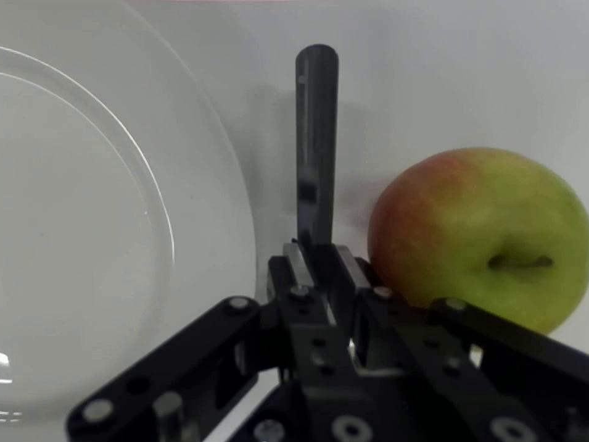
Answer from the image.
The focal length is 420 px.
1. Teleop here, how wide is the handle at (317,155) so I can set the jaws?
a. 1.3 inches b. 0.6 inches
b. 0.6 inches
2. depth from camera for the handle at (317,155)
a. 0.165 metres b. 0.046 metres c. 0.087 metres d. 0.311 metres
a. 0.165 metres
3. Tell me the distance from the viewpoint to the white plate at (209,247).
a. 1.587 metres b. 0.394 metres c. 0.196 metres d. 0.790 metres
c. 0.196 metres
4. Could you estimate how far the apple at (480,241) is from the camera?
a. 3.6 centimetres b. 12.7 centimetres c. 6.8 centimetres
b. 12.7 centimetres
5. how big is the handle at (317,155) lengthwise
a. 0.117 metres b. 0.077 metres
b. 0.077 metres
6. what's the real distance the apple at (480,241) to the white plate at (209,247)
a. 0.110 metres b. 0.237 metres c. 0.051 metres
a. 0.110 metres
